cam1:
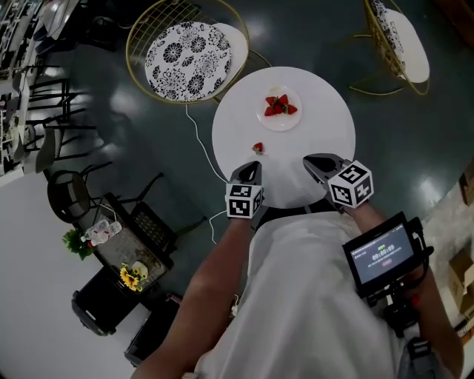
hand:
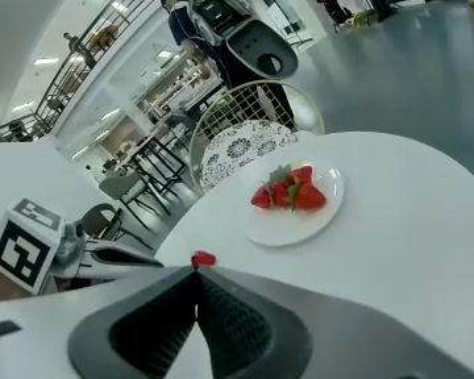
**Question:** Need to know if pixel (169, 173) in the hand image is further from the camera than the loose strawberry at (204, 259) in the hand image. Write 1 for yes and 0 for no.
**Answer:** 1

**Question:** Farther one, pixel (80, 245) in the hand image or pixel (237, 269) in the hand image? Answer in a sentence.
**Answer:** Between pixel (80, 245) in the hand image and pixel (237, 269) in the hand image, the one lying at greater depth is pixel (237, 269) in the hand image.

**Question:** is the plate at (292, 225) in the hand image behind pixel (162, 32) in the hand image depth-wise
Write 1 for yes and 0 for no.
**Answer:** 0

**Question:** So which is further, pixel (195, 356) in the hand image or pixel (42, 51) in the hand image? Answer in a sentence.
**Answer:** Of pixel (195, 356) in the hand image and pixel (42, 51) in the hand image, the more remote from the camera is pixel (42, 51) in the hand image.

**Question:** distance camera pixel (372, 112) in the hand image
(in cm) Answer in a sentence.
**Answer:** From the lens, pixel (372, 112) in the hand image is about 146.4cm away.

